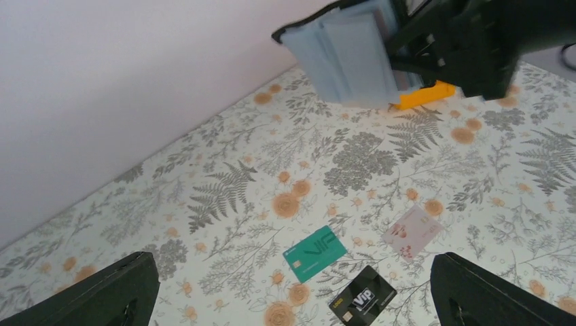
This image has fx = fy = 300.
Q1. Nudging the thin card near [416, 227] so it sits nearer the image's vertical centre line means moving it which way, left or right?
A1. left

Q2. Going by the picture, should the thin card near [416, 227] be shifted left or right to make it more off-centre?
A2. right

